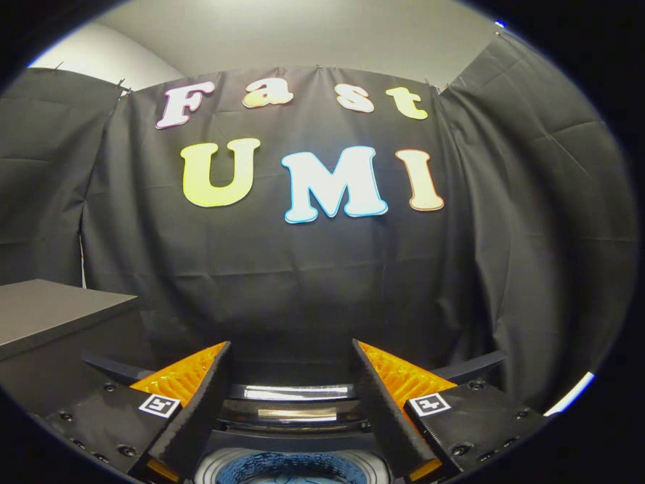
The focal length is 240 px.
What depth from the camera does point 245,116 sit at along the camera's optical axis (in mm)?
844

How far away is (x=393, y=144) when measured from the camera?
85.8 cm

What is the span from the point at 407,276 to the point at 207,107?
45.90 inches

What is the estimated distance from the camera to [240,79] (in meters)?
0.850

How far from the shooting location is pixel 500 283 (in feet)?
2.092

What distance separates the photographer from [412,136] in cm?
87.7

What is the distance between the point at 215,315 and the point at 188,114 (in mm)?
1008

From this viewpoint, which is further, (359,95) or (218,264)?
(359,95)

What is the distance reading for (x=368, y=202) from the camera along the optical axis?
80.4 centimetres

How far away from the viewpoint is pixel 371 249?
78.8cm

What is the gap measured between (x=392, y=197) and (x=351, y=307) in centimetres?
46.0

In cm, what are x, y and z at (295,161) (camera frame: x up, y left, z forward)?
(33.5, 9.3, 81.5)

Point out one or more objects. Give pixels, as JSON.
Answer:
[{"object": "washing machine drum", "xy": [293, 469]}]

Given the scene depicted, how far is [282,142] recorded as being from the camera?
0.835 meters

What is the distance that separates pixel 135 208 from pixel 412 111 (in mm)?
1317

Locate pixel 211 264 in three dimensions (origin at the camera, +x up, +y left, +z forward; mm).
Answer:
(-87, 391, 768)
